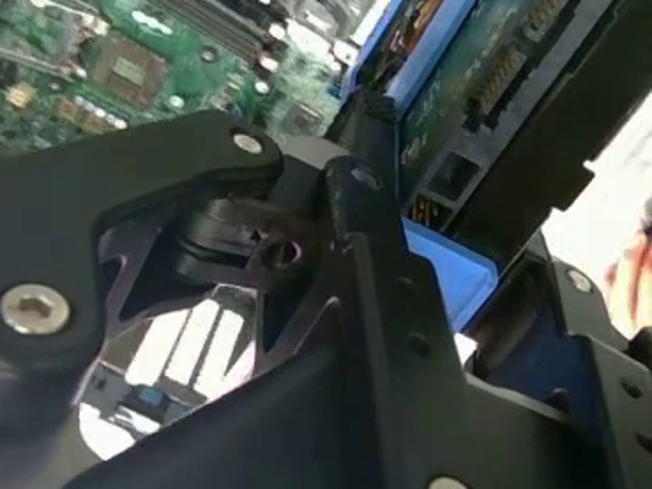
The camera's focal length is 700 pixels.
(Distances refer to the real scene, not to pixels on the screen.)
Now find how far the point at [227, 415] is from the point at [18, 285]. 2.4 cm
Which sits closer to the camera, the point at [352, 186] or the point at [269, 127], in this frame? the point at [352, 186]
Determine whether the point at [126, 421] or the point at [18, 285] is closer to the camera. the point at [18, 285]
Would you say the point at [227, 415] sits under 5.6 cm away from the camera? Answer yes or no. no
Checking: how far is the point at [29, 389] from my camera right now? 6.6 cm
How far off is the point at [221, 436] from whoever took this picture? 7.0 cm
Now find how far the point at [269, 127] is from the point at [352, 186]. 35.5 cm
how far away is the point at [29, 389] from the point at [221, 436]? 1.8 cm
